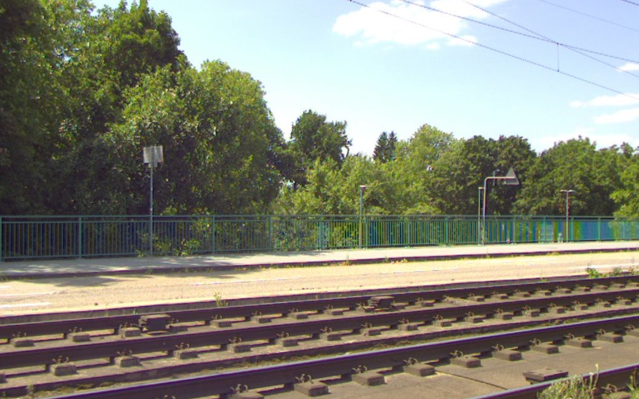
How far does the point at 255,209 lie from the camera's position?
25468mm

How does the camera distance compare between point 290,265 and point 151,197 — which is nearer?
point 290,265

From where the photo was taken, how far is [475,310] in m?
9.75

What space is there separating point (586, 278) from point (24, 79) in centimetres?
1844

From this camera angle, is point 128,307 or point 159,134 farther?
point 159,134

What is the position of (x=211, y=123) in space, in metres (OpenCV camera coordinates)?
(-3.87, -2.62, 22.94)

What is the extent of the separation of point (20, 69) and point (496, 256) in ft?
57.9

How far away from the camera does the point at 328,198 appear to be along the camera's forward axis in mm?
57553

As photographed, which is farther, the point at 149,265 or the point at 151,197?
the point at 151,197

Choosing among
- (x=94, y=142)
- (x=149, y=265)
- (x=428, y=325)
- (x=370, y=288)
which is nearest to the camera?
(x=428, y=325)

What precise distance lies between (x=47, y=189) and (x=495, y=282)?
15.6 m

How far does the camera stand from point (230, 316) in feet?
28.6

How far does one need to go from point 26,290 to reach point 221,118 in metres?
14.2

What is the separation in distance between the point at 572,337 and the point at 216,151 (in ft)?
56.5

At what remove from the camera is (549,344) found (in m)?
7.64

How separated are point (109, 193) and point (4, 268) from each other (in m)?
6.94

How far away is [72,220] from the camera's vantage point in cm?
2197

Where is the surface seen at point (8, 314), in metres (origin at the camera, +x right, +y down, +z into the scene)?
(-3.94, 1.41, 7.74)

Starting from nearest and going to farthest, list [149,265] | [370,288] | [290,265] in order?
[370,288], [149,265], [290,265]

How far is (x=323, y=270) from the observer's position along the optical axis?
1637 centimetres

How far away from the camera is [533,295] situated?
1106 centimetres

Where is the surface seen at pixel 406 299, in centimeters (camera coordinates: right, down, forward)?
(139, 159, 1116)

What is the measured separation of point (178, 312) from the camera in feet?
27.8
